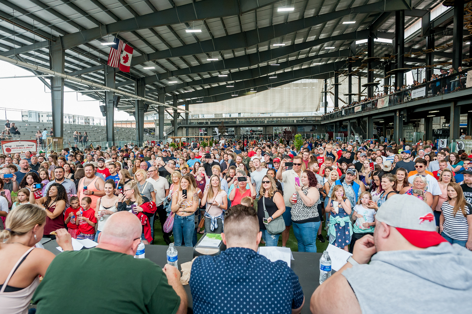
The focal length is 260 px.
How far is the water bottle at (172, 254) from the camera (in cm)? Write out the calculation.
Opposite edges: (171, 242), (172, 265)
Physical span ≈ 21.5 cm
Span in pixels = √((172 − 171)² + (265 − 242)²) = 23 px
Depth = focal length × physical span ÷ span in pixels = 260 × 21.5 ÷ 23 = 243.0 cm
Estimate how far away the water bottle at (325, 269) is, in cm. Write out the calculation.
Opposite edges: (325, 250), (324, 281)
Physical span ≈ 26.2 cm
Span in pixels = √((325 − 324)² + (281 − 250)²) = 31 px
Depth = focal length × physical span ÷ span in pixels = 260 × 26.2 ÷ 31 = 219.7 cm
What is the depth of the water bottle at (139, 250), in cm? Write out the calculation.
Opposite edges: (141, 240), (135, 258)
Physical span ≈ 18.9 cm
Span in pixels = √((141 − 135)² + (258 − 240)²) = 19 px
Depth = focal length × physical span ÷ span in pixels = 260 × 18.9 ÷ 19 = 258.6 cm
